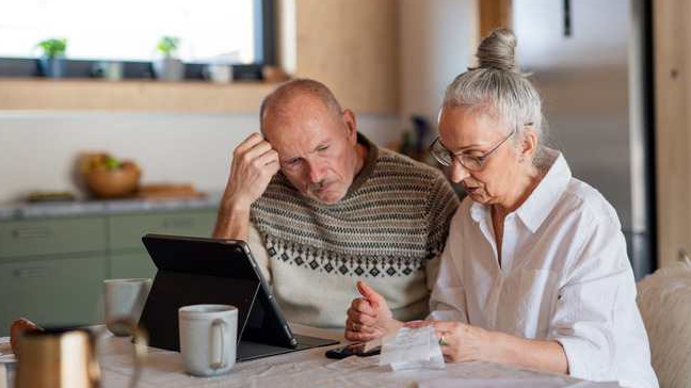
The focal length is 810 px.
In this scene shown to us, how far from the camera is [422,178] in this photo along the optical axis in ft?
7.09

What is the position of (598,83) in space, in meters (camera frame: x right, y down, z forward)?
(1.11, -0.48, 3.53)

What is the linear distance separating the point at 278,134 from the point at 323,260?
35 centimetres

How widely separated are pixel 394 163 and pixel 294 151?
31cm

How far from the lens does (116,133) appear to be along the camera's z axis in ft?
14.0

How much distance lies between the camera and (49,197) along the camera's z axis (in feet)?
12.6

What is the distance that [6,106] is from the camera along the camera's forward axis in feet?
12.8

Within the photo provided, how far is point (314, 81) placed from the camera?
213 centimetres

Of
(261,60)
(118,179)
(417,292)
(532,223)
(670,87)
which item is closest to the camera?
(532,223)

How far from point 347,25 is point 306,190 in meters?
2.88

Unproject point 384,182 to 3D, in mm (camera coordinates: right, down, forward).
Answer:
(105, -30, 2179)

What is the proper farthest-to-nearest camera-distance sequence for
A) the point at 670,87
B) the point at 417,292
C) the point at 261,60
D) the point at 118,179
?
the point at 261,60, the point at 118,179, the point at 670,87, the point at 417,292

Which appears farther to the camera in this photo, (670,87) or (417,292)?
(670,87)

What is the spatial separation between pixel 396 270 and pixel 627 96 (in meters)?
1.84

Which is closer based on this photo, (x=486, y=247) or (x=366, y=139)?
(x=486, y=247)

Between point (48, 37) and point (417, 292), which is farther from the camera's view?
point (48, 37)

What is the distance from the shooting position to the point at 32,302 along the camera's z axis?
3.52m

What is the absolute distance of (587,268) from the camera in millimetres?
1540

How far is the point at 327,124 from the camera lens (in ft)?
6.74

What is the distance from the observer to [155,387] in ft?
4.13

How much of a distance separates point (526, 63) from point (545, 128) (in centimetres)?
213

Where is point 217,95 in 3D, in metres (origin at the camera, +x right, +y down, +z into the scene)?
(-0.70, -0.54, 4.45)

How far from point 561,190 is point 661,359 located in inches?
16.2
